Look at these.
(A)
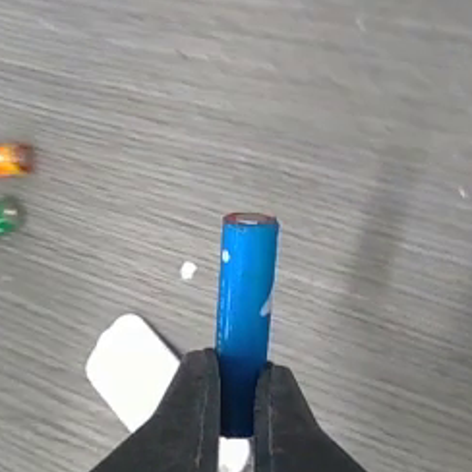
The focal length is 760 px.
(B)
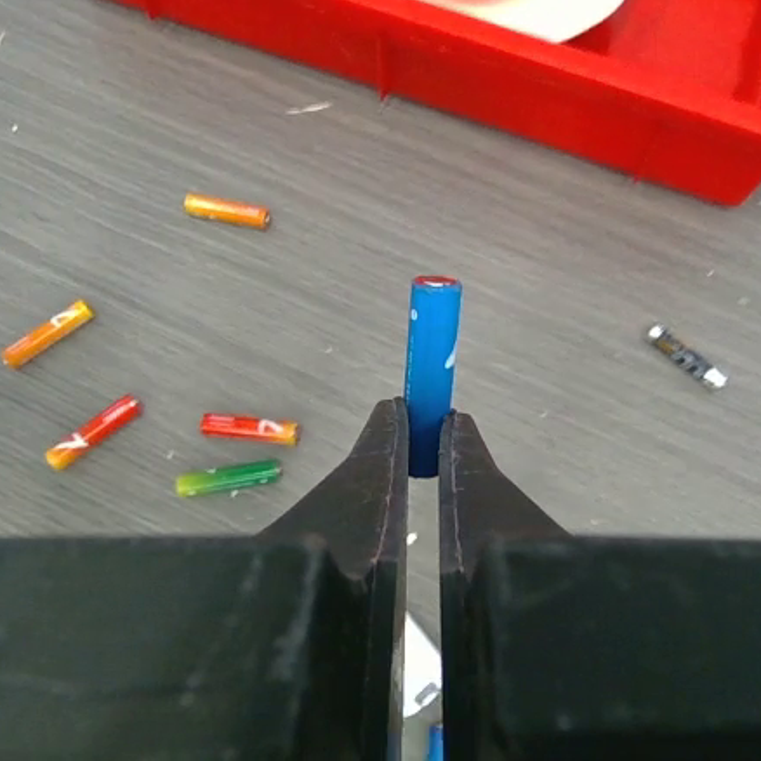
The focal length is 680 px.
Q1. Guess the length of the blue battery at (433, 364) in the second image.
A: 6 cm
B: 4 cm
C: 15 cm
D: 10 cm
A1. B

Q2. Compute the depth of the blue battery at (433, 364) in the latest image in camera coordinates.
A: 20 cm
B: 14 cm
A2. B

